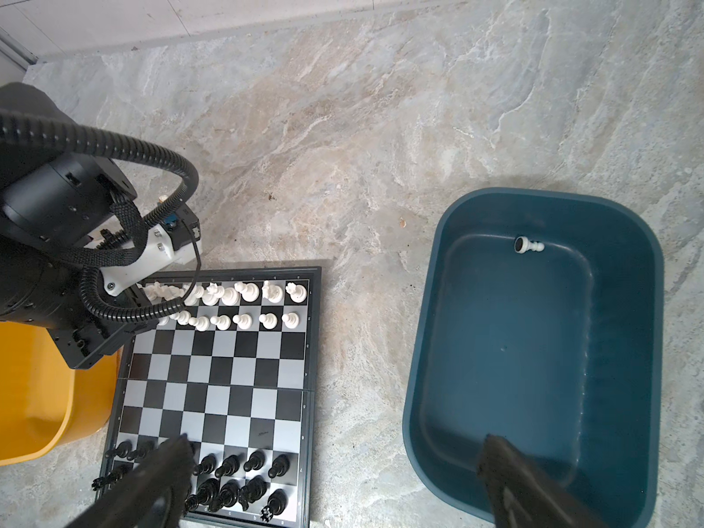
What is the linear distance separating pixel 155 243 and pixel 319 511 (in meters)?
0.285

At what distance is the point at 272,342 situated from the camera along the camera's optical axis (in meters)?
0.316

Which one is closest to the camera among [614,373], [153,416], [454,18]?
[614,373]

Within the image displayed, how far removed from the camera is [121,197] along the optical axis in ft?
0.596

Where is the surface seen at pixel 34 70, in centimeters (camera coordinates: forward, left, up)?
(58.0, 63.8, 36.5)

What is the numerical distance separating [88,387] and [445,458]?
39.1 cm

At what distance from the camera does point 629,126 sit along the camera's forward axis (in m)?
0.345

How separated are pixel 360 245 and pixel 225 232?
7.30 inches

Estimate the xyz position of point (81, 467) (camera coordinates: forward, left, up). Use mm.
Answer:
(331, 337, -236)

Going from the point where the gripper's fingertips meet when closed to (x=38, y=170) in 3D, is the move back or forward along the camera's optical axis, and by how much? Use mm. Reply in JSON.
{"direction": "forward", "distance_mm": 61}

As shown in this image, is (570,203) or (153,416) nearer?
(570,203)

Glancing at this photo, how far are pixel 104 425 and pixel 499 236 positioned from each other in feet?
1.689

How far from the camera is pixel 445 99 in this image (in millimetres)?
394

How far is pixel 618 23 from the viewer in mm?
382

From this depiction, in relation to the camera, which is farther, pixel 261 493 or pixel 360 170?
pixel 360 170

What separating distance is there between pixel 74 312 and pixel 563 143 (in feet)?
1.614

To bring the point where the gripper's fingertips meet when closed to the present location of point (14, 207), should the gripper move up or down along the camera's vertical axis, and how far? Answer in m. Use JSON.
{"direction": "up", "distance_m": 0.085}

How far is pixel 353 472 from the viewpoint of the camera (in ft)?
0.936

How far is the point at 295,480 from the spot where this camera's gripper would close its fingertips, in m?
0.234

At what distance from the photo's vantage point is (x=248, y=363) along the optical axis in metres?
0.314

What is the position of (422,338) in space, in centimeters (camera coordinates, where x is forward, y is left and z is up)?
(25.2, -5.8, -6.0)

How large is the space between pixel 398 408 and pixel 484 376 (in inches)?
3.51

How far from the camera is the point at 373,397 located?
0.996 feet

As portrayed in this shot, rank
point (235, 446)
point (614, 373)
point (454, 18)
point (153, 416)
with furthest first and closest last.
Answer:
point (454, 18) → point (153, 416) → point (235, 446) → point (614, 373)

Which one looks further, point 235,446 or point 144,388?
point 144,388

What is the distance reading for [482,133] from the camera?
0.371 meters

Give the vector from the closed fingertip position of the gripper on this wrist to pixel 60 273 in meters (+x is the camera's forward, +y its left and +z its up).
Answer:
(0.101, 0.195, 0.051)
